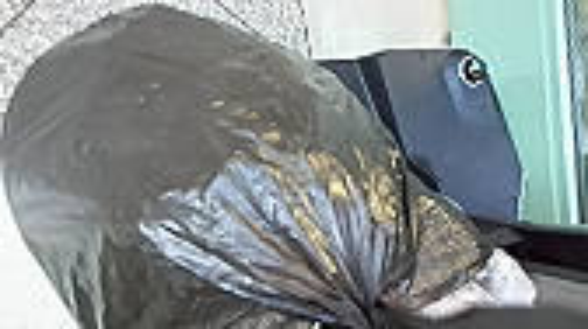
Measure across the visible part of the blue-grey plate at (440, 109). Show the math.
True size: about 36.2 cm
Edge pixels: (388, 49), (520, 199)
Apparent size = sqrt((520 - 388)^2 + (199 - 49)^2) = 200 px
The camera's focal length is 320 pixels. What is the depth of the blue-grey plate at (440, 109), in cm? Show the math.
Distance from the camera = focal length * true size / apparent size = 320 * 36.2 / 200 = 57.9 cm
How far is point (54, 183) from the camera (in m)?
0.18
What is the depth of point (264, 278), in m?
0.12
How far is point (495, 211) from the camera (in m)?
0.56
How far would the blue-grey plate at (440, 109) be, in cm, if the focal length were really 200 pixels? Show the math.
Distance from the camera = focal length * true size / apparent size = 200 * 36.2 / 200 = 36.2 cm
